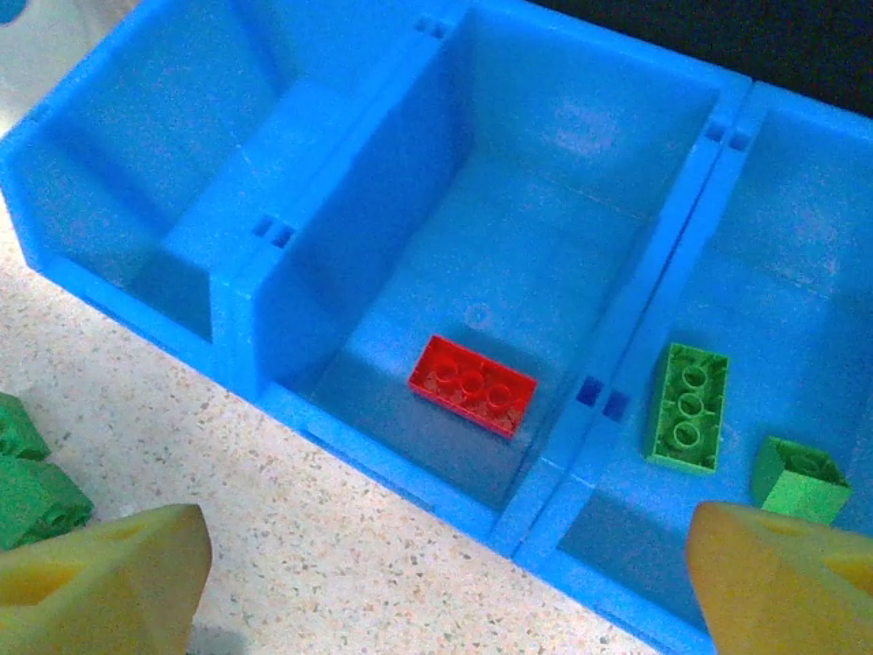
From the camera's view, if the gripper moved a little leftward, would the space between it and the small green brick seen at column 19, row 437 get larger or smaller? -> smaller
In a selfie-style mirrored version of this photo, is the small green brick seen at column 19, row 437 on the right side? -> yes
